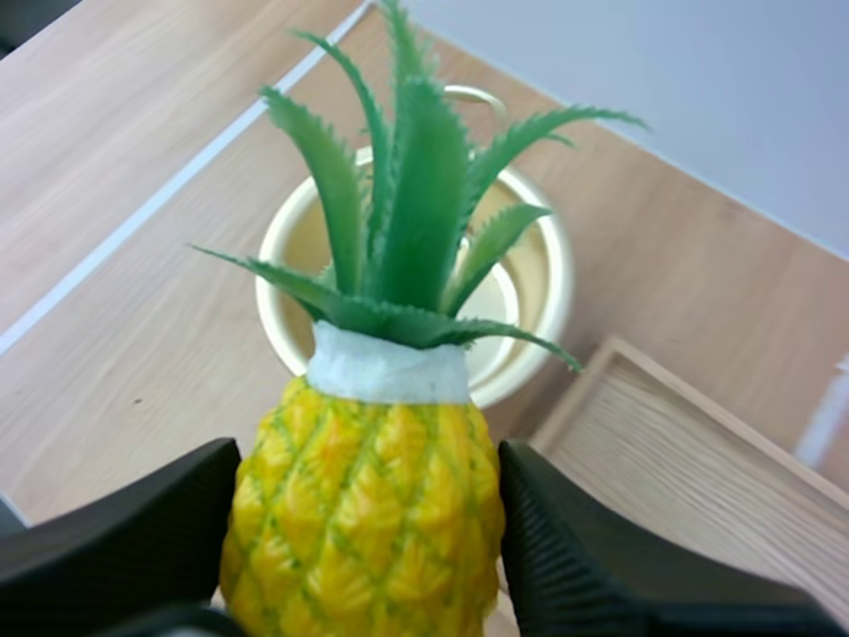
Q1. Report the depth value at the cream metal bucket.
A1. 0.284 m

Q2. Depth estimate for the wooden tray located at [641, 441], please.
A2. 0.294 m

